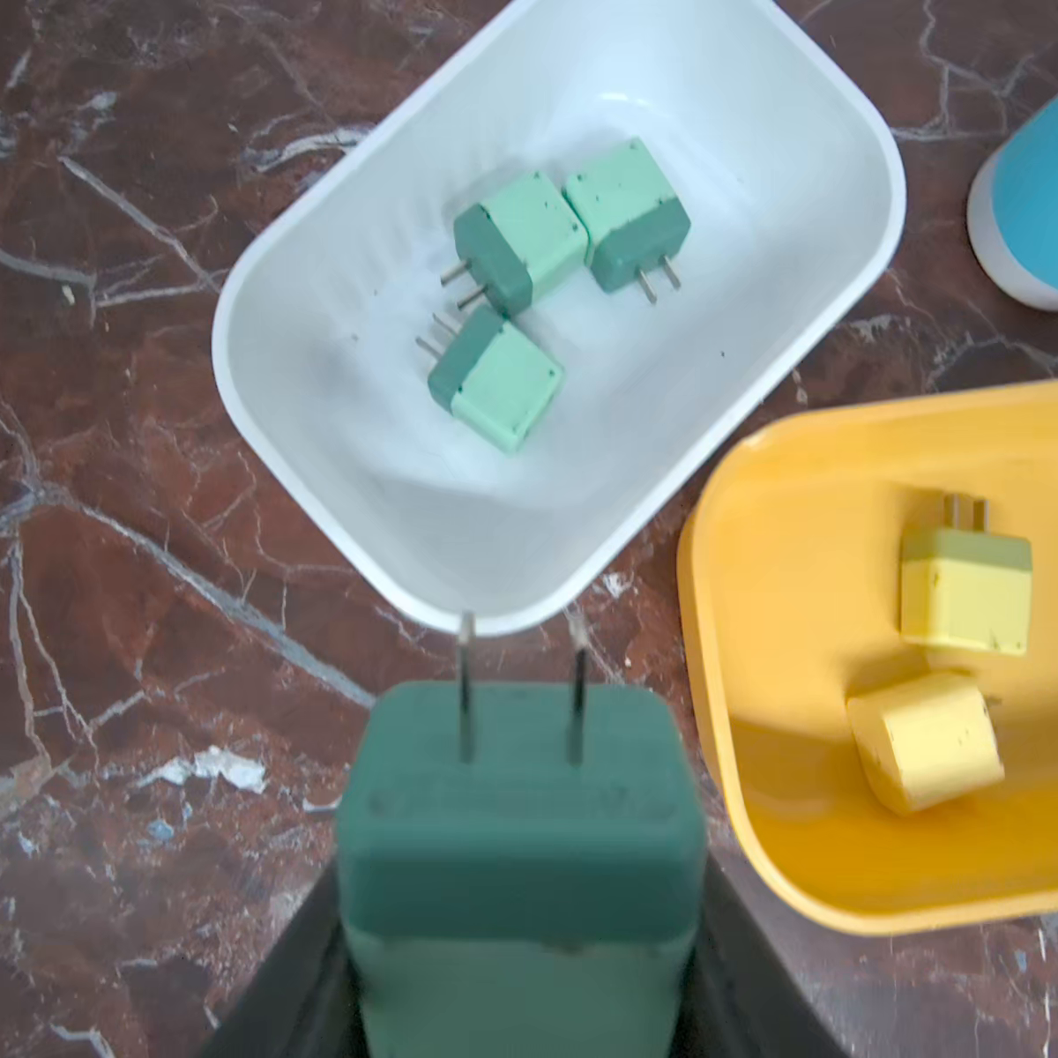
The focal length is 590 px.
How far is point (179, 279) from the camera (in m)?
0.275
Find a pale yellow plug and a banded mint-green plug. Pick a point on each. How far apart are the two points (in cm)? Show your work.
Pale yellow plug: at (922, 729), depth: about 23.4 cm
Banded mint-green plug: at (493, 380), depth: about 24.4 cm
Offset across the image: about 21.4 cm
Depth offset = 24.4 - 23.4 = 1.0 cm
Distance = sqrt(offset across the image^2 + depth offset^2) = sqrt(21.4^2 + 1.0^2) = 21.4 cm
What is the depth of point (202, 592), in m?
0.262
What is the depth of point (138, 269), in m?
0.275
